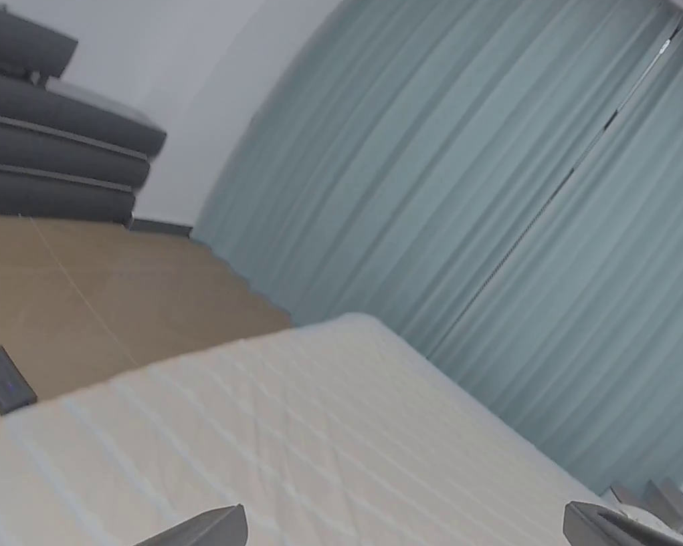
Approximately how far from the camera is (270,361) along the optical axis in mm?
717

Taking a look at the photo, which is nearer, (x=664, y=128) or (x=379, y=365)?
(x=379, y=365)

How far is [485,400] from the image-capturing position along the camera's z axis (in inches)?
61.34

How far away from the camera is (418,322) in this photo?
66.36 inches

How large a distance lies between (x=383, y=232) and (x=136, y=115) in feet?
4.659

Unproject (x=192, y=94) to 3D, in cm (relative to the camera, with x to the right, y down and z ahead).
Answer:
(-77.1, -92.4, 170.4)

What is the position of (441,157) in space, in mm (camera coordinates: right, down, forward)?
(476, -587, 1672)

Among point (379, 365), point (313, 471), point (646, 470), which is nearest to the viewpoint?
point (313, 471)

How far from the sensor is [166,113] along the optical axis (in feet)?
5.772

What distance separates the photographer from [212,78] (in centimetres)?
171.9

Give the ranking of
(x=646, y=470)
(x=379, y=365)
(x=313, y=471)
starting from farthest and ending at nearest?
(x=646, y=470)
(x=379, y=365)
(x=313, y=471)

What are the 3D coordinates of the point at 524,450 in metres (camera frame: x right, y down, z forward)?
(0.695, 0.671, 1.091)

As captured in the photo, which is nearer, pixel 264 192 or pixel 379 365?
pixel 379 365

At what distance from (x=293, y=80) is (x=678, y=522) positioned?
322.7 centimetres

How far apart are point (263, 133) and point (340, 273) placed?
970mm

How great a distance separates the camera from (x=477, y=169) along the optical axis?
1.609m

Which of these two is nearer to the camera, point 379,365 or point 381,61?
point 379,365

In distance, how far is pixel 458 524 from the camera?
525mm

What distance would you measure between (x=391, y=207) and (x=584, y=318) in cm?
110.9

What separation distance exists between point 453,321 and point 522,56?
4.701ft

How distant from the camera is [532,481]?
2.869 feet

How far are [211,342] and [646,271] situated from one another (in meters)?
2.004

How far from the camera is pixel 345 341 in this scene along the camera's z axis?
1.074 m
